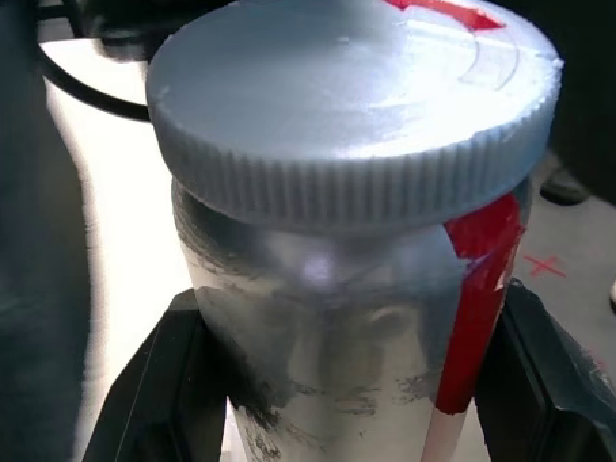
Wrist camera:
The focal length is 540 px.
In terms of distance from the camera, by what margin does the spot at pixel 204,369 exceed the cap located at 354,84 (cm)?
3.0cm
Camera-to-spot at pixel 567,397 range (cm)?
8.7cm
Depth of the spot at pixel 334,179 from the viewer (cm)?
6.7cm
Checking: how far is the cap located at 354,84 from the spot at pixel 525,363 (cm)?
5.9cm
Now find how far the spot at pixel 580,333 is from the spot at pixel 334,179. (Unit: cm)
124.2cm
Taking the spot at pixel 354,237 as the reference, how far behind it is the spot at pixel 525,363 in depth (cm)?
2.3cm
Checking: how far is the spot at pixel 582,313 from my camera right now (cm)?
117.8cm
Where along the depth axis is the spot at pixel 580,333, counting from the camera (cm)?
113.7cm
